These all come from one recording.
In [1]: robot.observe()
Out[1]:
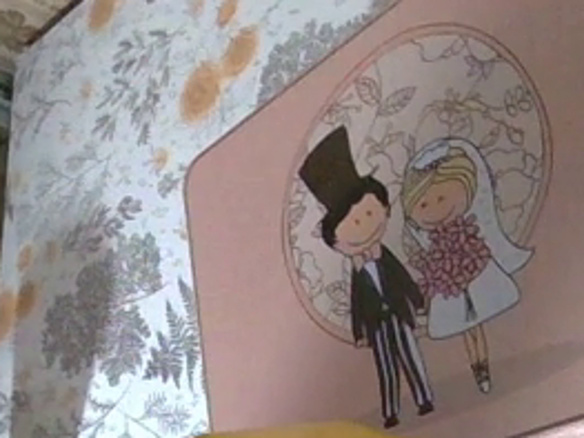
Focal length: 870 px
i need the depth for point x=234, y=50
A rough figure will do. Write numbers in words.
twenty-three inches
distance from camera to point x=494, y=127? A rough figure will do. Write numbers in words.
twelve inches
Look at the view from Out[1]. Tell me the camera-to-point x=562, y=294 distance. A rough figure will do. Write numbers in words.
eleven inches
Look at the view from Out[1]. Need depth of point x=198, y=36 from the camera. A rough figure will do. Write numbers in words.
twenty-four inches
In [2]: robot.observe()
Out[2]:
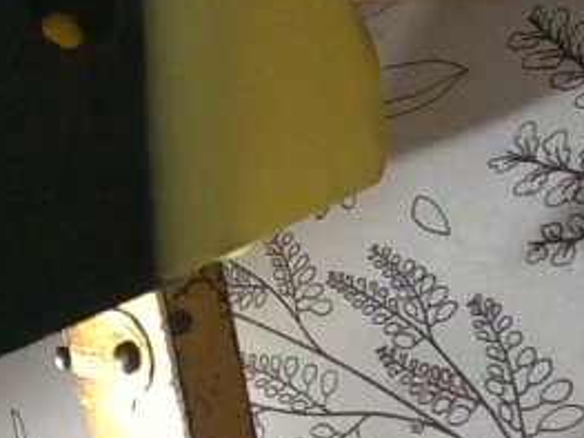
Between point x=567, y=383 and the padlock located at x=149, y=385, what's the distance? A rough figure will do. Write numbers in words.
two inches
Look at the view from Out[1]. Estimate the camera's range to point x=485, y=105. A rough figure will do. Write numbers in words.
twelve inches
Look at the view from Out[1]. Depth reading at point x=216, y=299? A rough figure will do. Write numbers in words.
fifteen inches
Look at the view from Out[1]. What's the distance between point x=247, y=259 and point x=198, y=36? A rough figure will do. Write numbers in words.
eleven inches
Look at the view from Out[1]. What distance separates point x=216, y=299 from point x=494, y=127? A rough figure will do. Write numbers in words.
six inches
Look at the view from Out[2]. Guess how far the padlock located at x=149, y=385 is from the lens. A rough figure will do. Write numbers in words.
three inches
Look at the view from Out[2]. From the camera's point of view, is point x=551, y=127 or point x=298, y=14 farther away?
point x=551, y=127
